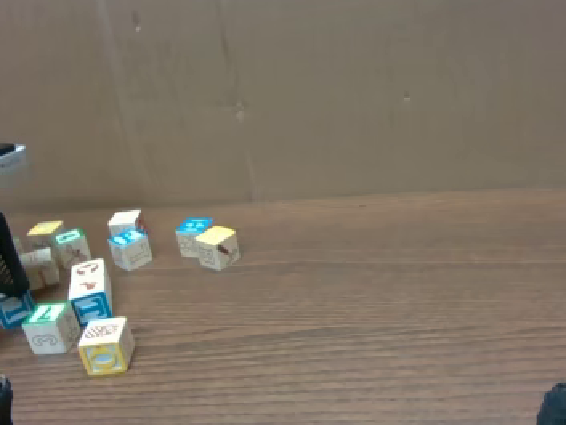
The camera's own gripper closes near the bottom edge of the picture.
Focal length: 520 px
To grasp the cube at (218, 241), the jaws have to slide left.
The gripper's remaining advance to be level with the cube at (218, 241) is 15 inches.
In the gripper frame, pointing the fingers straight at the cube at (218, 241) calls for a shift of 3 inches left and 6 inches down.
